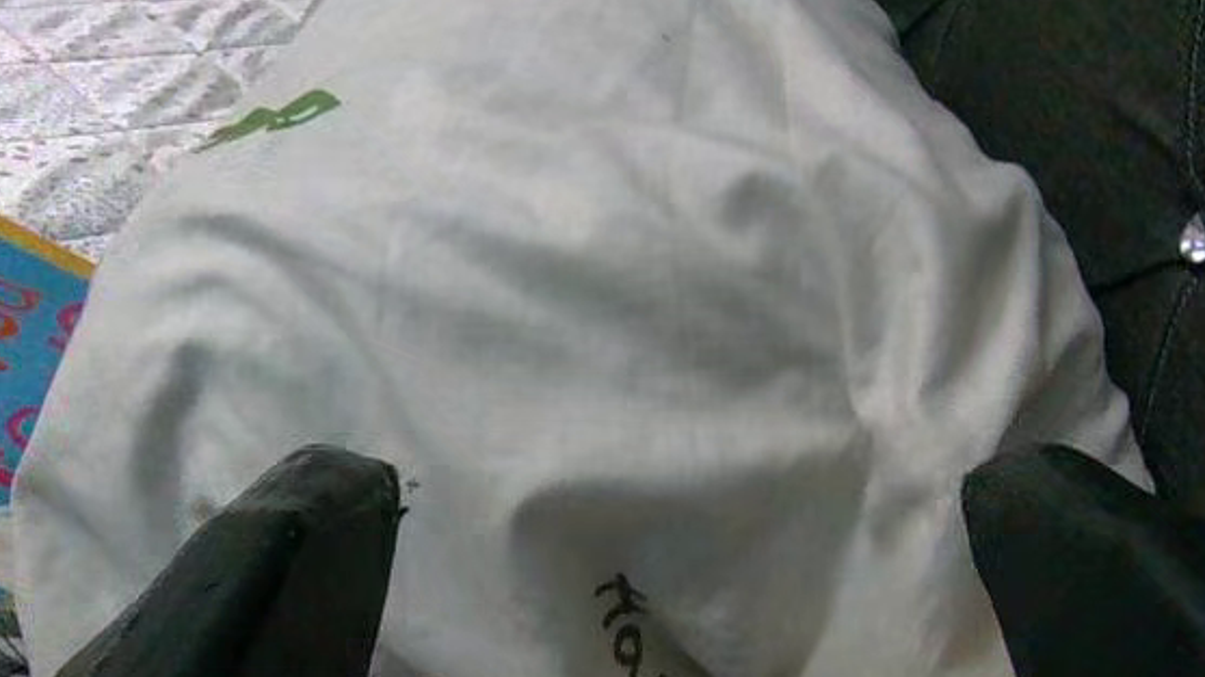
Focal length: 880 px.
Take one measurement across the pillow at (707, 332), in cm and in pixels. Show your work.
Real size ~ 29.4 cm
Edge pixels: (99, 269), (1106, 374)
Apparent size = sqrt((1106 - 99)**2 + (374 - 269)**2) = 1012 px
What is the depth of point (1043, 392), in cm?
22.7
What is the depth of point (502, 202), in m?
0.234
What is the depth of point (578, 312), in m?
0.227
